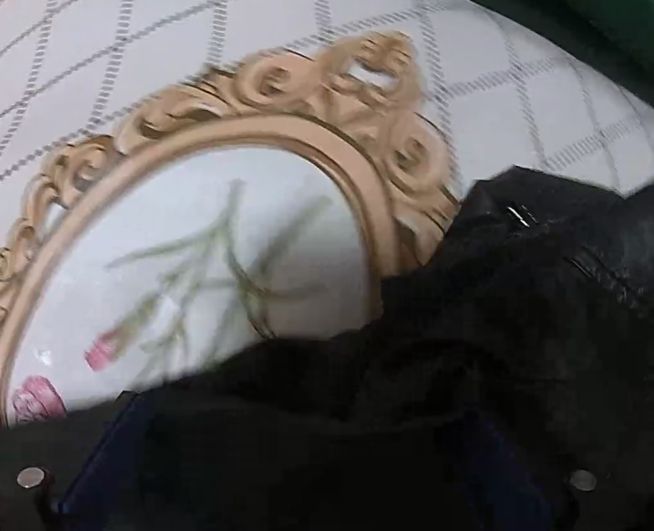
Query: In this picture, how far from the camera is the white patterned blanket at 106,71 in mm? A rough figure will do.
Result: 154 millimeters
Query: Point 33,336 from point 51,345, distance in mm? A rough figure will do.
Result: 10 millimeters
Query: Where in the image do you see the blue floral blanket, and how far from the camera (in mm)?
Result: no blue floral blanket in view
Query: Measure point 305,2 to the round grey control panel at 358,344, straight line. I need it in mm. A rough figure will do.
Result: no round grey control panel in view
